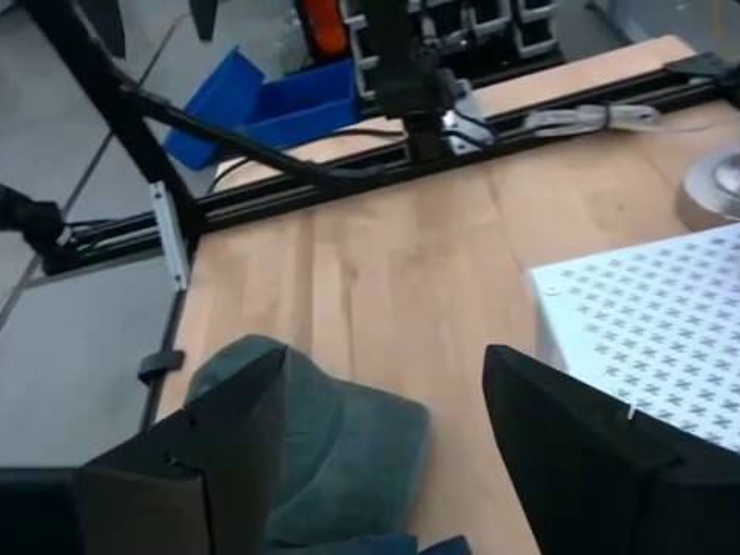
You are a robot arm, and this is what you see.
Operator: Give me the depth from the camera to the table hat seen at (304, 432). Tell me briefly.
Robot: Roughly 408 millimetres.
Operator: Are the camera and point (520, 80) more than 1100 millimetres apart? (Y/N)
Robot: N.
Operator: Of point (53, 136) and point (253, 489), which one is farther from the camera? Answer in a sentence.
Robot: Point (53, 136) is the more distant one.
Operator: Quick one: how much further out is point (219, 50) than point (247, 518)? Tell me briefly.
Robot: 3292 millimetres behind.
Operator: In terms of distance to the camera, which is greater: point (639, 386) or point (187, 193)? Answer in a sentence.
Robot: The more distant is point (187, 193).
